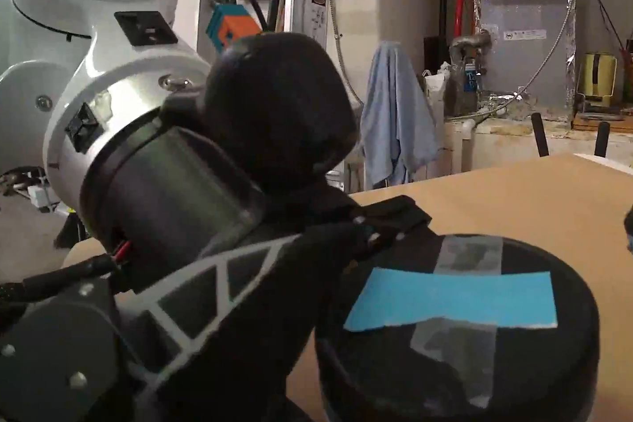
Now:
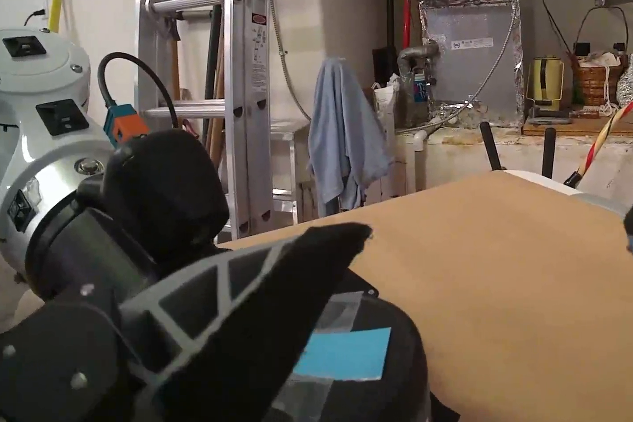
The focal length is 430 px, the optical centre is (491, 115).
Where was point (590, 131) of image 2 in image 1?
out of view
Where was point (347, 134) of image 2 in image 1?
[399, 118]
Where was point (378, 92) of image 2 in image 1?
[429, 79]
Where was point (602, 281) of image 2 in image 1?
out of view
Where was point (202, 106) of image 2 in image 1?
hidden
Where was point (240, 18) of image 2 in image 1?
out of view
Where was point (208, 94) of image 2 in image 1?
hidden
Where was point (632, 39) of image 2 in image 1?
out of view
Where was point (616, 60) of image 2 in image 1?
out of view
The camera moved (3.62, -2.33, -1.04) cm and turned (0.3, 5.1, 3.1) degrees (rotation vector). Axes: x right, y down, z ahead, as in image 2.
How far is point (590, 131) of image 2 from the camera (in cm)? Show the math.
Same point in image 1: out of view, so can't triangulate
Depth ≈ 136.5 cm
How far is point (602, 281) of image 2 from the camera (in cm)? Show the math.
Same point in image 1: out of view, so can't triangulate
Depth ≈ 28.7 cm
